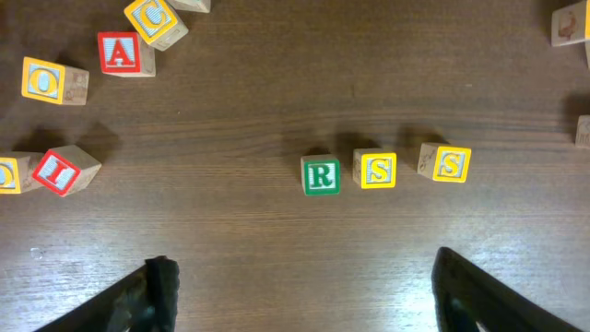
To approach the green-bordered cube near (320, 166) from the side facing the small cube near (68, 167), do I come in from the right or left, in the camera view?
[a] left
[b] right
[a] left
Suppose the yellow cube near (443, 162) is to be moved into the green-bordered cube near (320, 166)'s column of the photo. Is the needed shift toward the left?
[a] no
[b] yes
[b] yes
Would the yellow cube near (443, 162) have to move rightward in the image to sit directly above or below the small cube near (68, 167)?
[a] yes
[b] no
[b] no
